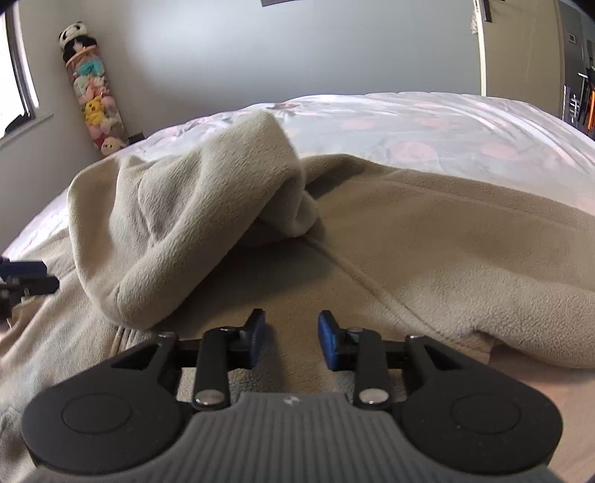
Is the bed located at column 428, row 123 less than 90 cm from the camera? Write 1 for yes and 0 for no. 1
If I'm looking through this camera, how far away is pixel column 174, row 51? 130.7 cm
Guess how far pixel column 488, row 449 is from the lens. 3.3 cm
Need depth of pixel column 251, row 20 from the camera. 116.8 cm
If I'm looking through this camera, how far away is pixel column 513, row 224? 20.0 cm
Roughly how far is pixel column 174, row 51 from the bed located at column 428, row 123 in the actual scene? 165.0 cm
